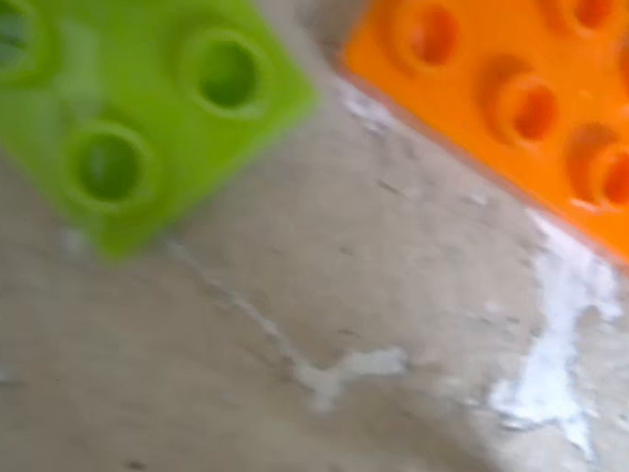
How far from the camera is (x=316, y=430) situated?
0.306 ft

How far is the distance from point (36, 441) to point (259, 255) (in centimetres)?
3.7

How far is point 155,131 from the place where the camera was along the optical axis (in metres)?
0.08

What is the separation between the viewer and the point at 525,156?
8.1 centimetres

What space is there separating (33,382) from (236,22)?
1.99 inches

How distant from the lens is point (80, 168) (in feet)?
0.25

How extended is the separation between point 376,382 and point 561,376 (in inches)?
1.26

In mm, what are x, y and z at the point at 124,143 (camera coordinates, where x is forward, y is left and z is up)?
(75, 19, 9)

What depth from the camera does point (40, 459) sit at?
0.296 ft

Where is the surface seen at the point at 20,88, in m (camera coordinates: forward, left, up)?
(0.075, 0.029, 0.014)

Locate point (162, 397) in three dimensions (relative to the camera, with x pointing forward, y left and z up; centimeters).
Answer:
(9.1, 2.0, -2.1)

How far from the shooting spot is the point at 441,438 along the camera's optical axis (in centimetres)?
9.5

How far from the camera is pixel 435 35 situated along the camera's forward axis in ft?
0.26

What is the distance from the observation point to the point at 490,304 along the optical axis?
94 millimetres

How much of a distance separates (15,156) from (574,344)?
81 mm

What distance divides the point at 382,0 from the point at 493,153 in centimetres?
2.3

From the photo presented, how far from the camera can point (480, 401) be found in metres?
0.10

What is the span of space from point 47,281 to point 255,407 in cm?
3.1
